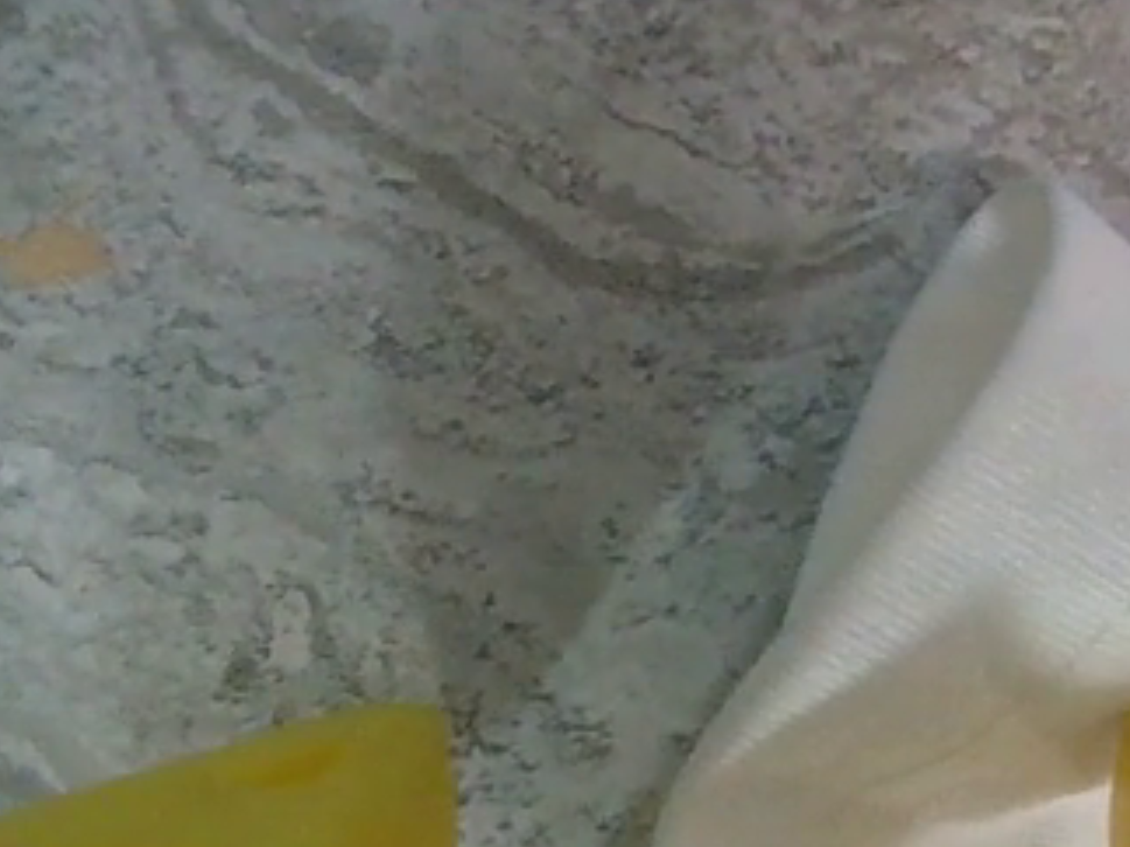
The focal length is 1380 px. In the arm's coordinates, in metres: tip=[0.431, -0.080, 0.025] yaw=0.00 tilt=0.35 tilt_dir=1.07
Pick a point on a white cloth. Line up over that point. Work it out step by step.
White cloth: pixel (1026, 614)
Going straight down, the gripper lands at: (781, 781)
Offset right in the image ≈ 0.015 m
Offset up in the image ≈ 0.013 m
Image right, in the arm's axes = (cos(yaw), sin(yaw)) = (cos(0.00), sin(0.00)) = (1.000, 0.000)
Image up, in the arm's axes = (-sin(yaw), cos(yaw)) = (0.000, 1.000)
Move = offset right * image right + offset up * image up = 0.015 * (1.000, 0.000) + 0.013 * (0.000, 1.000) = (0.015, 0.013) m
New position = tip + move = (0.431, -0.080) + (0.015, 0.013) = (0.446, -0.067) m
Distance to move = sqrt(0.015^2 + 0.013^2) = 0.01985 m
Lined up before the move (within 0.02 m)? 0.01985 < 0.02, so yes
